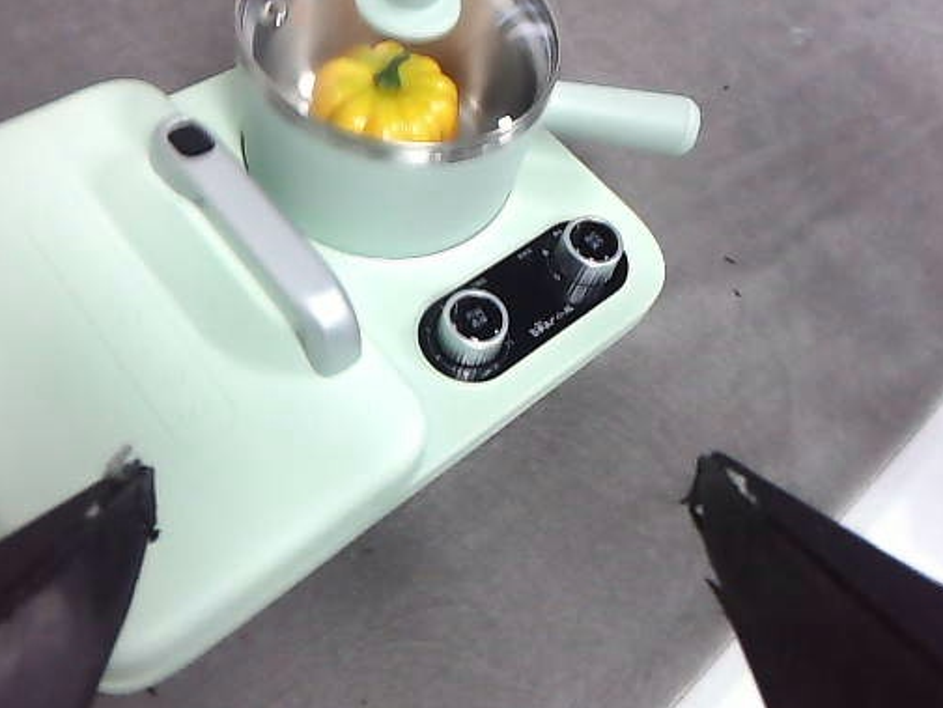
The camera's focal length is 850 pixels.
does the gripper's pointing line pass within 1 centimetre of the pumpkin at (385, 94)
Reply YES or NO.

NO

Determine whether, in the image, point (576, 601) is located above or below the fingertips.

Below

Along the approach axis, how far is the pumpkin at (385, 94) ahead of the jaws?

Approx. 33.2 centimetres

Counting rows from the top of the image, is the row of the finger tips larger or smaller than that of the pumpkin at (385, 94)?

Larger

